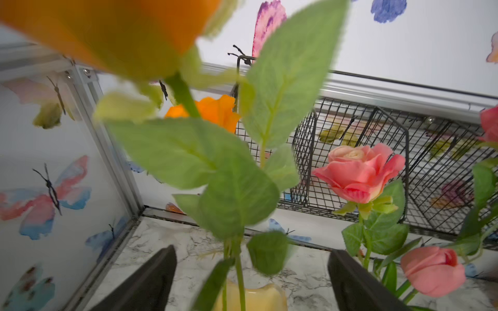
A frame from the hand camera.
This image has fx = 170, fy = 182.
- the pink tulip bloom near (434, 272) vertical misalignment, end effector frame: 6.8 cm down
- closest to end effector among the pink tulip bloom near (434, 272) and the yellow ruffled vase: yellow ruffled vase
